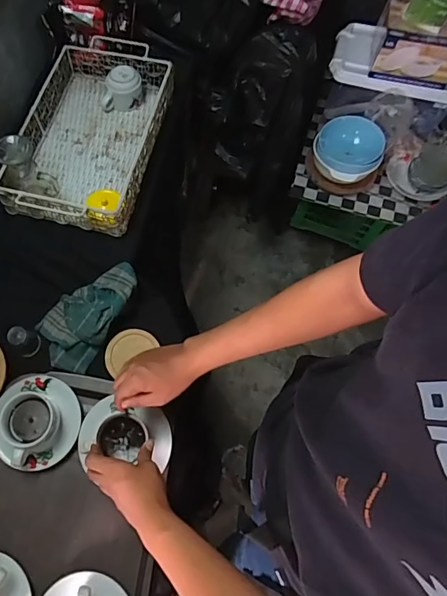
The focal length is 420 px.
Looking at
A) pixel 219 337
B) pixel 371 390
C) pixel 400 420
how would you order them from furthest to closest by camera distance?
pixel 219 337 > pixel 371 390 > pixel 400 420

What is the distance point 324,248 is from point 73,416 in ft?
3.89

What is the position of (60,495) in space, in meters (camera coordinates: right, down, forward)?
(-0.257, 0.304, 0.635)

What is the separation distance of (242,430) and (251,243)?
668 millimetres

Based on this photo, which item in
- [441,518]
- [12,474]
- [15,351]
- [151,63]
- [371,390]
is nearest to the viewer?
[441,518]

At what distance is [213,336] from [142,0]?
0.74m

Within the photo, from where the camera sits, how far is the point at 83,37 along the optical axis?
33.41 inches

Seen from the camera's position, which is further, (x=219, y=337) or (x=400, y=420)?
(x=219, y=337)

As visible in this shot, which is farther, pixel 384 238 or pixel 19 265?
pixel 19 265

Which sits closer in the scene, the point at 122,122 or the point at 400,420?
the point at 400,420

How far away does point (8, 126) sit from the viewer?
2.674ft

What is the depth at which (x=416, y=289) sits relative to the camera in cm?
34.3

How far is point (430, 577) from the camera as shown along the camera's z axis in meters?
0.25

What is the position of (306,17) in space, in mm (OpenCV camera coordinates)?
(175, -623, 941)

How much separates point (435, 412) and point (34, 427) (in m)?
0.57

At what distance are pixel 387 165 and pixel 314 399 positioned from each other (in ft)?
3.31

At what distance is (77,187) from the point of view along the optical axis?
2.658 ft

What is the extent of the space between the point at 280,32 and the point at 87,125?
497mm

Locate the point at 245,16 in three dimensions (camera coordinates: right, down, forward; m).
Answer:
(0.043, -0.639, 0.939)

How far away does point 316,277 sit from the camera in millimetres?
492

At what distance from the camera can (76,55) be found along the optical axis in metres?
0.85

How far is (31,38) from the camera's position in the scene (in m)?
0.85

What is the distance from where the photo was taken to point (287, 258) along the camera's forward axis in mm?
1609
